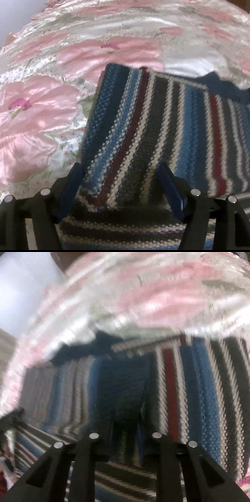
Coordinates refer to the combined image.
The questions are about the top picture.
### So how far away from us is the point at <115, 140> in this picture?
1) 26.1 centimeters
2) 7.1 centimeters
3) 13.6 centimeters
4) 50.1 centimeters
3

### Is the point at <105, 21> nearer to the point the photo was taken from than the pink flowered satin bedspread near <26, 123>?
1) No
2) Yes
1

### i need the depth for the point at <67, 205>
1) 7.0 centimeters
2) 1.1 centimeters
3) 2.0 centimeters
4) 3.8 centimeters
1

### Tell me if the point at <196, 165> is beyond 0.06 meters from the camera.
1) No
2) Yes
2

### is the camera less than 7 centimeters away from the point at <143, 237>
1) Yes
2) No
2

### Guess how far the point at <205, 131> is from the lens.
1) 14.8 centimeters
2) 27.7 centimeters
1

